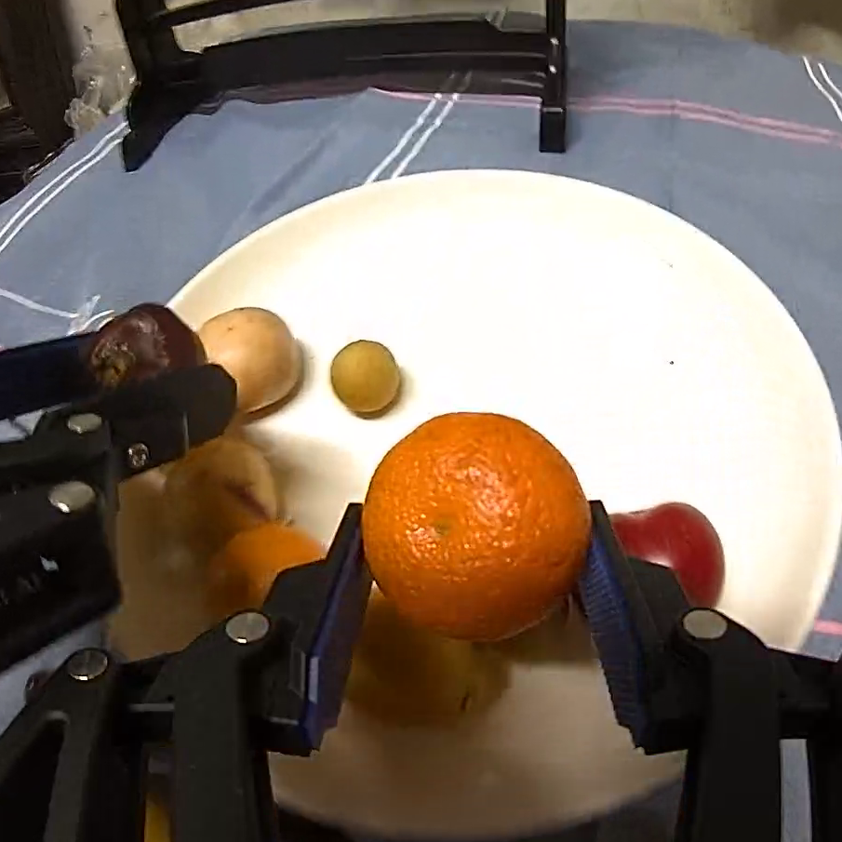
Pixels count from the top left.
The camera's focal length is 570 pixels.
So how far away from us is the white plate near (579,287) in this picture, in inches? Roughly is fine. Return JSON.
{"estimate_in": 9}
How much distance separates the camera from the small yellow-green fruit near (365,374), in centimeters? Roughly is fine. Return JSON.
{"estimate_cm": 19}
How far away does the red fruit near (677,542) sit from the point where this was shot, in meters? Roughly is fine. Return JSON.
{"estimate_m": 0.13}
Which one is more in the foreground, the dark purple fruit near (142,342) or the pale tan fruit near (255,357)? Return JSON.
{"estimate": "dark purple fruit"}
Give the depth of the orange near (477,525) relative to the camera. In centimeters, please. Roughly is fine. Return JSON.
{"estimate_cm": 9}
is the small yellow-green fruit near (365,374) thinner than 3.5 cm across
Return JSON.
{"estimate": true}
